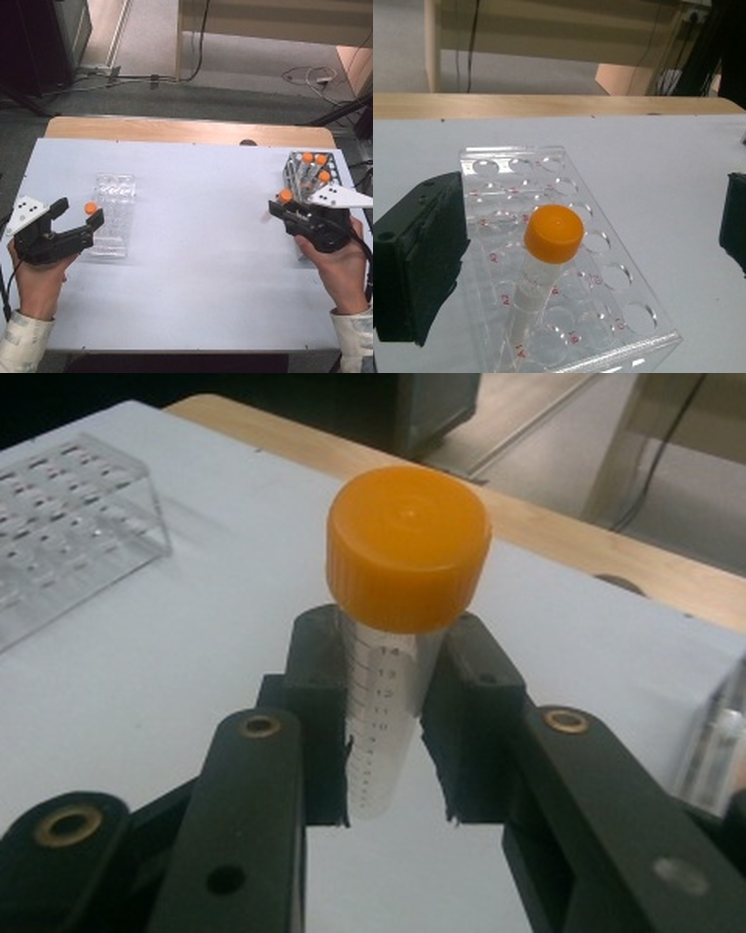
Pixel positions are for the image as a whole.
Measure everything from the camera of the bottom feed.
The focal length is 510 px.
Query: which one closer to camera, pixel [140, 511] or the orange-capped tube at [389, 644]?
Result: the orange-capped tube at [389, 644]
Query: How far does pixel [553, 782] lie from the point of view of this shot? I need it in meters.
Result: 0.064 meters
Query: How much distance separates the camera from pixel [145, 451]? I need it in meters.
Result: 0.489 meters
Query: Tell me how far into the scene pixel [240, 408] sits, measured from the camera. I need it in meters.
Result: 0.607 meters
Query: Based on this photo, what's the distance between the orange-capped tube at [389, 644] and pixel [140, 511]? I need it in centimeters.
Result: 36.1 centimeters
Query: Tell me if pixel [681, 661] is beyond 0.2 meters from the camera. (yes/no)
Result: yes
